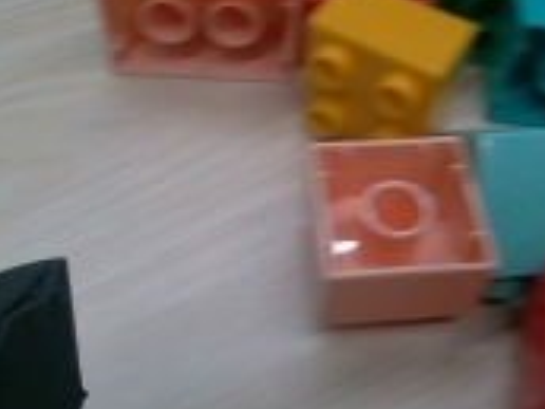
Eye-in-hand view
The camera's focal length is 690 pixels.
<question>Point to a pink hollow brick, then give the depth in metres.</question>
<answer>(400,226), 0.140 m</answer>
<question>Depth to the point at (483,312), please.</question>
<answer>0.145 m</answer>
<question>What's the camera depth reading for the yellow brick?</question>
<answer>0.148 m</answer>
